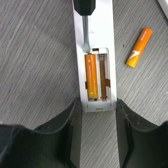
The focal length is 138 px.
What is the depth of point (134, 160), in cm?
6.9
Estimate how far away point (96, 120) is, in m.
0.159
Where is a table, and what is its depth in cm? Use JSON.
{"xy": [32, 52], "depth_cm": 13.8}
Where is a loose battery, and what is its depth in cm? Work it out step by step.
Pixel: (139, 47)
Endpoints: (130, 65), (149, 28)
Span in pixels = √((149 − 130)² + (65 − 28)²) = 42 px
Real span ≈ 4.3 cm
Distance from the camera = focal length × real span ÷ span in pixels = 138 × 4.3 ÷ 42 = 14.1 cm
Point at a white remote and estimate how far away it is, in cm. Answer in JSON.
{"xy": [103, 31], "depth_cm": 12.3}
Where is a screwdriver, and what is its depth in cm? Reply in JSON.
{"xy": [85, 35], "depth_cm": 10.9}
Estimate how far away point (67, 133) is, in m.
0.075
